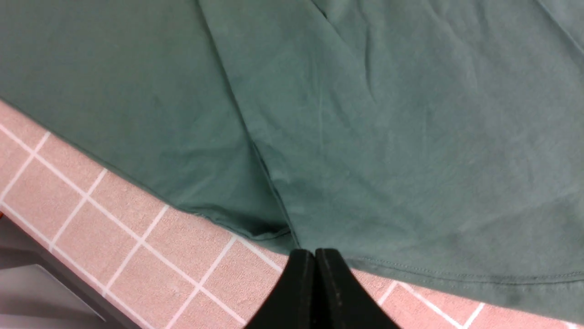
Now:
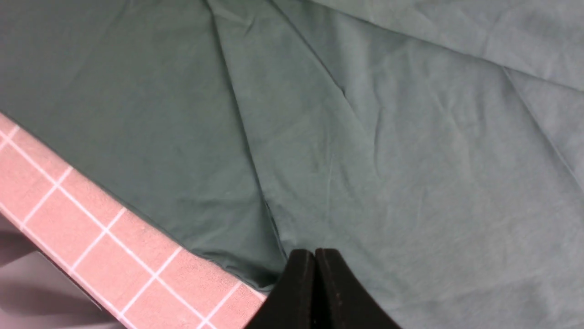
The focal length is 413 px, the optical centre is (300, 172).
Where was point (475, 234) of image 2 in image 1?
[492, 152]
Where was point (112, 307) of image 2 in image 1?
[96, 282]
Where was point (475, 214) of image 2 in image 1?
[489, 129]
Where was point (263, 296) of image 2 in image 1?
[260, 251]
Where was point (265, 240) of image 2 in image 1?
[257, 186]
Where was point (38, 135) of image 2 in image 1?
[12, 103]
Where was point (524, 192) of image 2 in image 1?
[541, 98]
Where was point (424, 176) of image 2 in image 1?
[425, 93]
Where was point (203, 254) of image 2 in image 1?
[190, 208]
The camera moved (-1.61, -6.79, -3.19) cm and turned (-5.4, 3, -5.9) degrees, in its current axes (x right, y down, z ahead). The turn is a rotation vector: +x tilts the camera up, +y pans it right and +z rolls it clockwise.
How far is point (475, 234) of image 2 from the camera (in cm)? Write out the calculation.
Match in image 1: (492, 152)
Lens distortion: small
Without the rotation = (492, 152) rotated by (5.4, -3, 5.9) degrees = (471, 132)
Disparity in y = 132 - 234 = -102 px
Pixels from centre = 132 - 172 = -40 px
Depth = (focal length × move down - pixels from centre × move ahead) / disparity = (413 × (-6.79) - (-40) × (-3.19)) / (-102) = (-2804.27 - 127.6) / (-102) = -2931.87 / (-102) = 28.7 cm
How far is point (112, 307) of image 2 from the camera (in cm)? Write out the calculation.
Match in image 1: (96, 282)
Lens distortion: small
Without the rotation = (96, 282) rotated by (5.4, -3, 5.9) degrees = (64, 221)
Disparity in y = 221 - 307 = -86 px
Pixels from centre = 221 - 172 = 49 px
Depth = (focal length × move down - pixels from centre × move ahead) / disparity = (413 × (-6.79) - 49 × (-3.19)) / (-86) = (-2804.27 - (-156.31)) / (-86) = -2647.96 / (-86) = 30.8 cm
